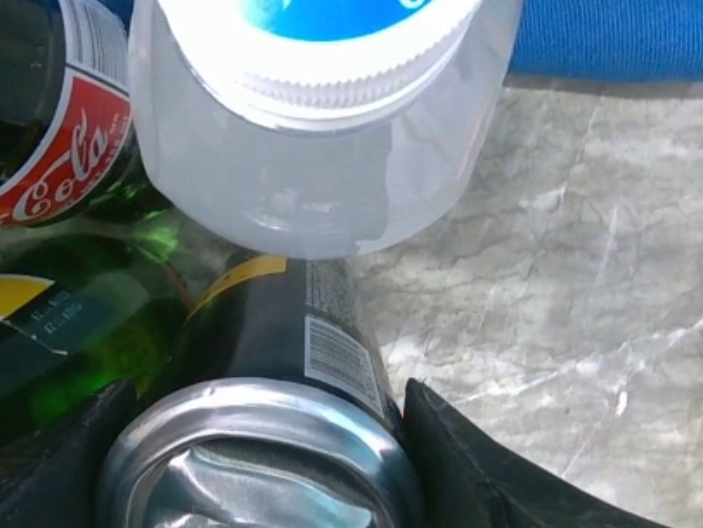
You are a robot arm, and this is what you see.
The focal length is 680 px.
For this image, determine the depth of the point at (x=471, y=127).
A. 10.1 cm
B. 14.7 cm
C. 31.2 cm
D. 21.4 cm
A. 10.1 cm

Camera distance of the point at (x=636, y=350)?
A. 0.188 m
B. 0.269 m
B. 0.269 m

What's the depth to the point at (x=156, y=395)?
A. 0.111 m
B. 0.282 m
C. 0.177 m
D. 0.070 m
A. 0.111 m

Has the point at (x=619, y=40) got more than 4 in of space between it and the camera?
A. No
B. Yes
B. Yes

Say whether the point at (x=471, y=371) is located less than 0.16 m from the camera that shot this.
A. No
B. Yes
A. No

